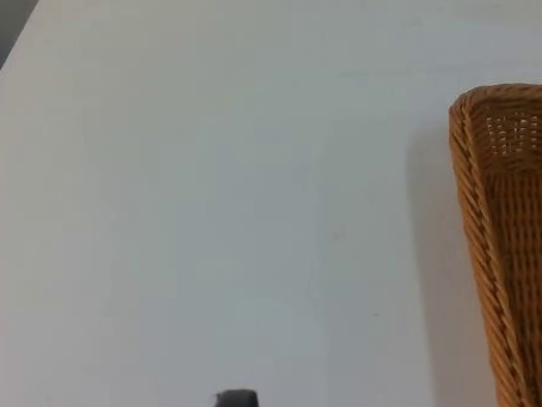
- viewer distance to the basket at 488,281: 42.3 centimeters
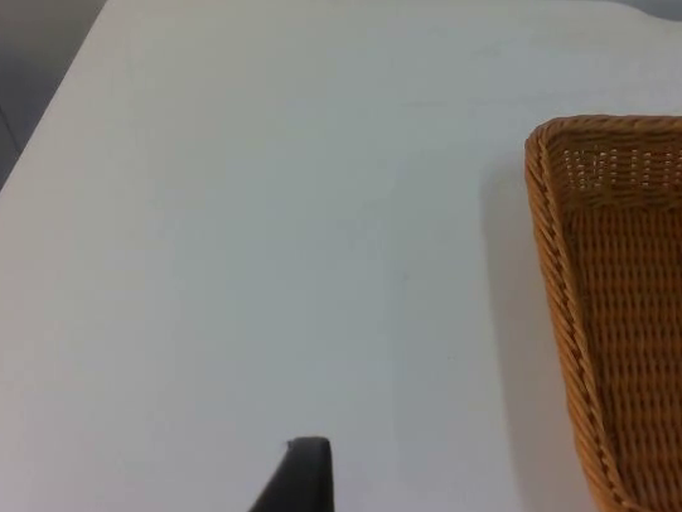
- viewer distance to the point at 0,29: 86.2 centimeters
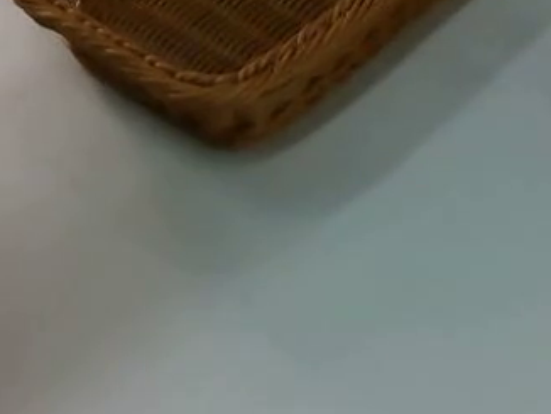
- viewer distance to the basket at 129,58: 49.9 centimeters
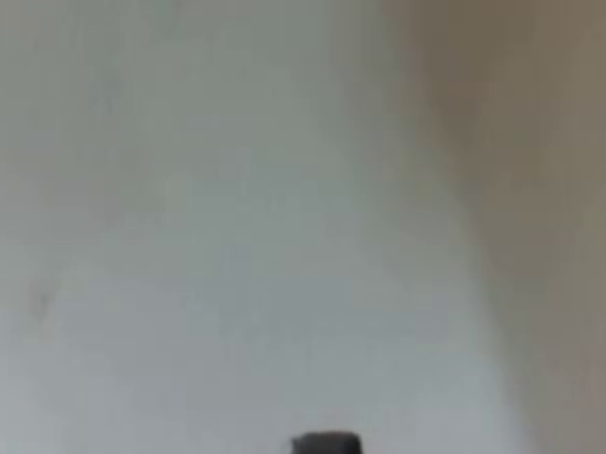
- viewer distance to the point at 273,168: 17.0 centimeters
